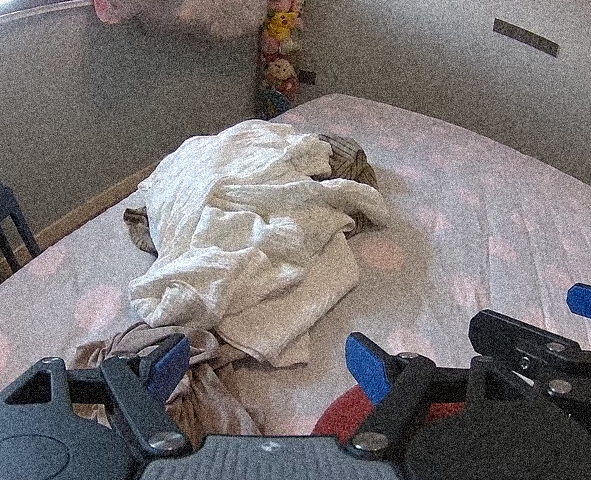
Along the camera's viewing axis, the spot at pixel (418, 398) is 0.07m out.
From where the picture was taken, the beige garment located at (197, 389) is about 0.27m away.
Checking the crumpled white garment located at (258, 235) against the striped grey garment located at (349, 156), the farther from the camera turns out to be the striped grey garment.
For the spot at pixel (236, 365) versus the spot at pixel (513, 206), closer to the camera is the spot at pixel (236, 365).
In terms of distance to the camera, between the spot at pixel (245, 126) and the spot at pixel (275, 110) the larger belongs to the spot at pixel (275, 110).
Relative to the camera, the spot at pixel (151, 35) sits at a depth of 1.21m.
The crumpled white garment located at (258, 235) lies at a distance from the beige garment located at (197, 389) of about 0.20m.
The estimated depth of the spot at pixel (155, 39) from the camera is 1.25m.
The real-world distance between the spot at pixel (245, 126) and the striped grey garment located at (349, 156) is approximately 0.21m.
